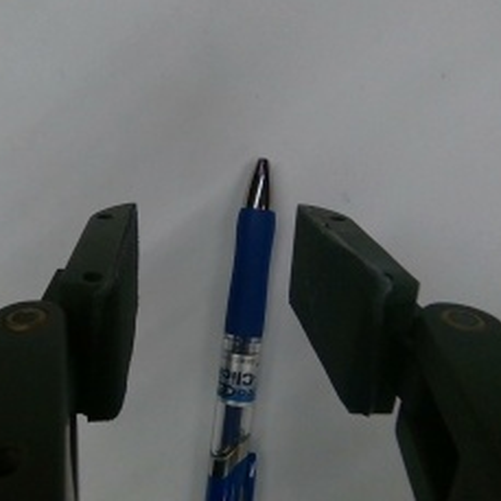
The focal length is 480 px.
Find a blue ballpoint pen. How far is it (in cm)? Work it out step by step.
Position in the image: (226, 436)
Endpoints: (226, 329), (260, 332)
Apparent size = √((260 - 226)² + (332 - 329)²) = 34 px
True size ≈ 1.1 cm
Distance from the camera = focal length × true size / apparent size = 480 × 1.1 / 34 = 15.5 cm
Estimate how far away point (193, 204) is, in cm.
15.8
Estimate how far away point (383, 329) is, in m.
0.075
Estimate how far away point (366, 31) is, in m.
0.150
